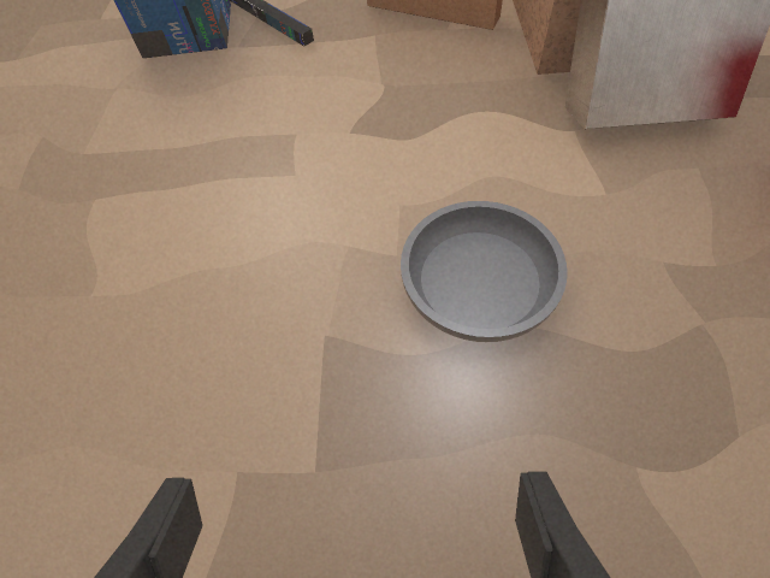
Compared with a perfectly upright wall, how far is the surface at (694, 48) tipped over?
Approx. 20 deg.
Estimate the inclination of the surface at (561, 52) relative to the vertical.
Approx. 0 deg.
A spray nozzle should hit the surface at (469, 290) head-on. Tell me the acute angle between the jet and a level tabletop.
Approx. 90 deg.
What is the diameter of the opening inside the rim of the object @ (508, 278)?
Approx. 2.7in.
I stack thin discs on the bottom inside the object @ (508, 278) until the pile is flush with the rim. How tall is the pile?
Approx. 0.5in.
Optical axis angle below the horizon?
Approx. 58 deg.
